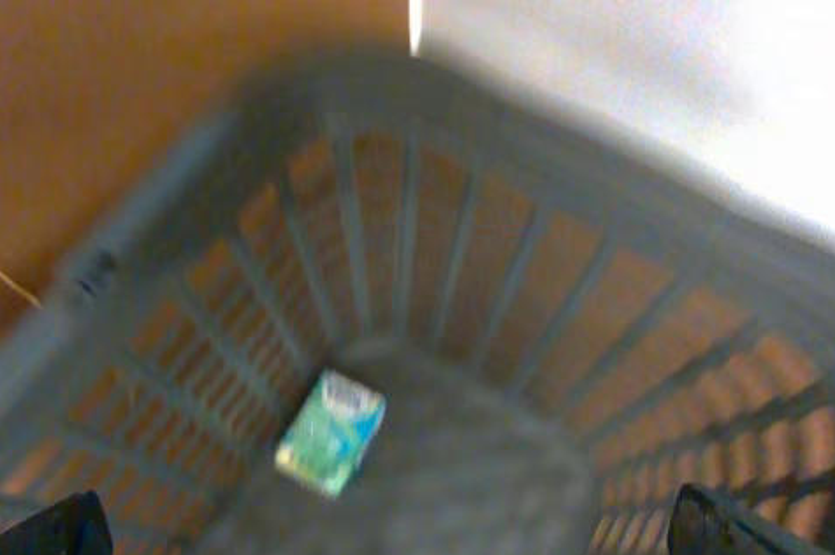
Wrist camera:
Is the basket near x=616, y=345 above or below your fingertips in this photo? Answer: The basket near x=616, y=345 appears above the fingertips in the photo.
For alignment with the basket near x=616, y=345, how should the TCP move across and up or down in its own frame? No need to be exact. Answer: Shift 5 inches to the right and 3 inches down.
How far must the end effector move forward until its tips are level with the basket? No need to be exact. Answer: Approx. 8 inches.
